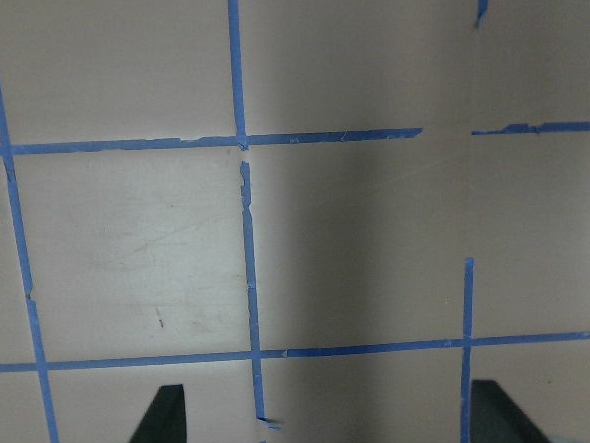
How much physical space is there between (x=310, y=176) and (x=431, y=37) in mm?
185

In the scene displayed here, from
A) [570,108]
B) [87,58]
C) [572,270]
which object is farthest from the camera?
[572,270]

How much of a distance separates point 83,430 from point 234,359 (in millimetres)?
199

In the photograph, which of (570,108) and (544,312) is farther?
(544,312)

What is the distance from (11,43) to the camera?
0.45 m

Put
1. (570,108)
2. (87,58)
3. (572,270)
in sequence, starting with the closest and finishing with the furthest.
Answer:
(87,58) → (570,108) → (572,270)

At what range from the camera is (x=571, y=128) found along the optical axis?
19.58 inches

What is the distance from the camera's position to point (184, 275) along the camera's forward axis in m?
0.51

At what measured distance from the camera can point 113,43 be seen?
0.46 metres

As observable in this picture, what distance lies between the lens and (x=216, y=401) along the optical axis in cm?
54.0

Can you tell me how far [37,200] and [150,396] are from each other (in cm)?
25.2

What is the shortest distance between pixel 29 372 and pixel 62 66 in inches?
13.32

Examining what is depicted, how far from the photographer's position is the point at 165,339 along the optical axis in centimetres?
52.1

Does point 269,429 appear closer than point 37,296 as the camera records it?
No

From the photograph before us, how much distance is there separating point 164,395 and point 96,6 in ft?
1.42

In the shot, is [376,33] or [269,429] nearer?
[376,33]

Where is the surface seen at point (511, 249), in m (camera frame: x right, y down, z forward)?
(0.241, 0.031, 0.521)

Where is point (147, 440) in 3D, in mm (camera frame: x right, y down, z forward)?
(-36, 53, 112)

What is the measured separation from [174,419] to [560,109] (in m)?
0.51

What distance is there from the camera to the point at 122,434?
0.54 meters

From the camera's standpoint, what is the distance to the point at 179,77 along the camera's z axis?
0.47 meters

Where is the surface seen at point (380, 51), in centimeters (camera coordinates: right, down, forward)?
(8.6, -17.1, 47.1)

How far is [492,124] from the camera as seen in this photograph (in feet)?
1.61
